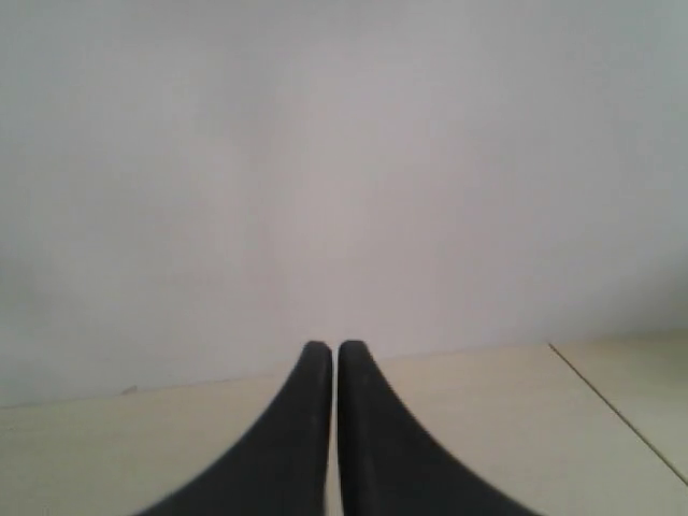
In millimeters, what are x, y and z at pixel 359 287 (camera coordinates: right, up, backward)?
(23, -70, -707)

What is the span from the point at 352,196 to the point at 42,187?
0.362 metres

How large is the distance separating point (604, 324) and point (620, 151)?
257mm

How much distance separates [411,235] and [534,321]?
234 millimetres

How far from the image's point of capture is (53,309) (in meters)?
0.678

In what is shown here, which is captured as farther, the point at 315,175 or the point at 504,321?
the point at 504,321

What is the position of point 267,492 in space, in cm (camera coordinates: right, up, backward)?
(-0.9, -3.0, -6.3)

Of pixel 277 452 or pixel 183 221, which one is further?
pixel 183 221

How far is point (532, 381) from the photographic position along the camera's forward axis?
688 millimetres

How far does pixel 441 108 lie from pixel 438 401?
0.358m

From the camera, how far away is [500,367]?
0.727 m

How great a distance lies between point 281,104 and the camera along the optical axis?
23.84 inches

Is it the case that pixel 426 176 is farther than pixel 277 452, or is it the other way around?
pixel 426 176

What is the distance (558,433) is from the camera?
1.915 ft

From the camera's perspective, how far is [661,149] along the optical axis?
67.5 cm

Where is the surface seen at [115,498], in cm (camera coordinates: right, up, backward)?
(-22.8, -26.4, -53.8)

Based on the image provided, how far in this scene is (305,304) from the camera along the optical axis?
708 millimetres

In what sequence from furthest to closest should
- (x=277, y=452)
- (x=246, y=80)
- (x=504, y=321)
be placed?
(x=504, y=321)
(x=246, y=80)
(x=277, y=452)

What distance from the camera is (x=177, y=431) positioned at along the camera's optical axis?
0.641 meters

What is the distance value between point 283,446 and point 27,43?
2.042 ft

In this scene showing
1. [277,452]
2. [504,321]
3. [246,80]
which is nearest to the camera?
[277,452]

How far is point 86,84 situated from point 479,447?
0.577 meters

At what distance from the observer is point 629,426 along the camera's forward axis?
1.939 feet
